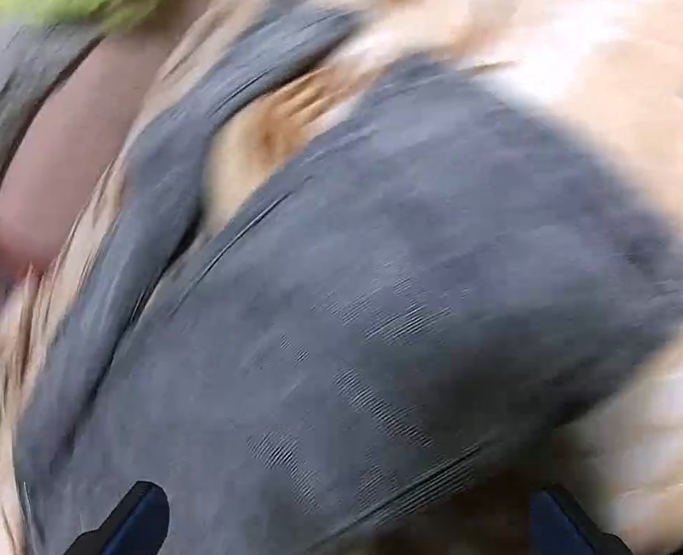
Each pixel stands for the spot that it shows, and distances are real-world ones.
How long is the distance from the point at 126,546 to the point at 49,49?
71.7 centimetres

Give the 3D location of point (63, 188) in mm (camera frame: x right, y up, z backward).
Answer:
(-479, 176, -645)

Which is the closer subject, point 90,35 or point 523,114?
point 523,114

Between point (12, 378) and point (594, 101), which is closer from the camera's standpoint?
point (594, 101)

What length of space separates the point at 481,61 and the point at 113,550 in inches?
8.60

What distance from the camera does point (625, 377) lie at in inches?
4.18

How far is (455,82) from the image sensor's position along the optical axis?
0.580ft

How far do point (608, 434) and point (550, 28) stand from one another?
16.7cm

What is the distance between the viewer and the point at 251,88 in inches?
10.61

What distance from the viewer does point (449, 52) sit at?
18.8 cm

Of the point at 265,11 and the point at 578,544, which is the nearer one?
the point at 578,544

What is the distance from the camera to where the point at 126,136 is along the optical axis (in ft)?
2.060

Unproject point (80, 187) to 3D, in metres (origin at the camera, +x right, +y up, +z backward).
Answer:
(-0.447, 0.175, -0.655)

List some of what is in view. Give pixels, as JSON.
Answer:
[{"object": "pants", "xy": [373, 311]}]

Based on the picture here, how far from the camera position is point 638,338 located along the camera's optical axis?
10.5 cm

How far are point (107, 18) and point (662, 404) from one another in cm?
69.8

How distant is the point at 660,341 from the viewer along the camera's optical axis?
0.101 metres

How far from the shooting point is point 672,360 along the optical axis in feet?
0.321
